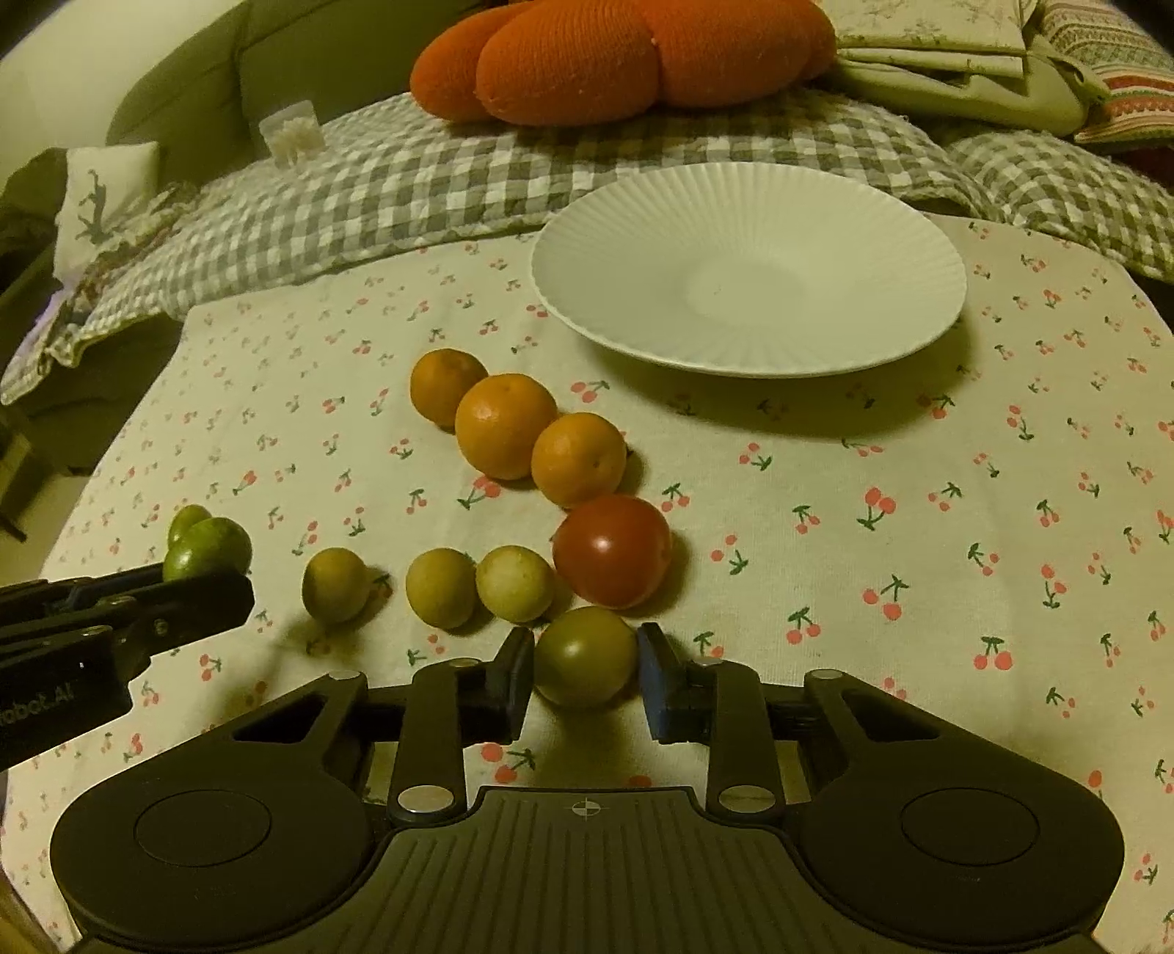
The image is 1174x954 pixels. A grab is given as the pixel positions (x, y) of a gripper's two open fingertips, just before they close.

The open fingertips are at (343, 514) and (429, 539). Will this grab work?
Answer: No

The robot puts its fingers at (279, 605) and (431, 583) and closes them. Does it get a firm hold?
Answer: No

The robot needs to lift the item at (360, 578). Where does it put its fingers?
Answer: [[308, 680], [389, 517]]

